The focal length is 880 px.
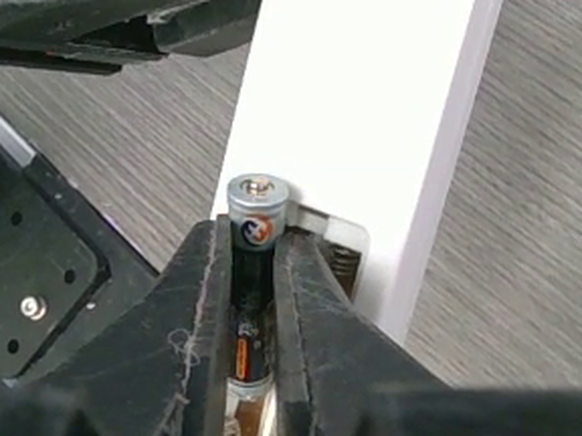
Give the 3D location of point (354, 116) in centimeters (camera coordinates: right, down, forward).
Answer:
(1.0, -1.6, 13.8)

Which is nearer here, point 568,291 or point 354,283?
point 354,283

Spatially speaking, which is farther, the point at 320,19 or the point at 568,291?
the point at 568,291

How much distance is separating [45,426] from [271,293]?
0.098m

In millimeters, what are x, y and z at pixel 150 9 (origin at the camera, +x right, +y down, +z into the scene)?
(-24, -36, 146)

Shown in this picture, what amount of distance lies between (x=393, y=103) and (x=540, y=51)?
0.218 meters

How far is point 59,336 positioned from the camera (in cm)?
38.1

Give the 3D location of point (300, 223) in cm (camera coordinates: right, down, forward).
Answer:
(0.1, 0.1, 14.2)

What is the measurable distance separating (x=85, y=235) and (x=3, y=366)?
67 mm

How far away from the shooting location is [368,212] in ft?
0.455

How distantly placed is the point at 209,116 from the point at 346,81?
0.802 ft

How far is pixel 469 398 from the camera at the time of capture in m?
0.036

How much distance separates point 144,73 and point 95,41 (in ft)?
0.757

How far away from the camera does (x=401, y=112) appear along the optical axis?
0.443 ft

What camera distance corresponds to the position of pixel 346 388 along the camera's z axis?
84 millimetres

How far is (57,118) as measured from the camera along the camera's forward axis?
40.4 cm

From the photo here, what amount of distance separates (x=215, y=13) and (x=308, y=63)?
0.038m

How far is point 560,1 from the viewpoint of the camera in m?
0.334

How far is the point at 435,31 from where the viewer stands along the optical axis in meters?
0.132

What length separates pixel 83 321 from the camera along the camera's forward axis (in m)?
0.379
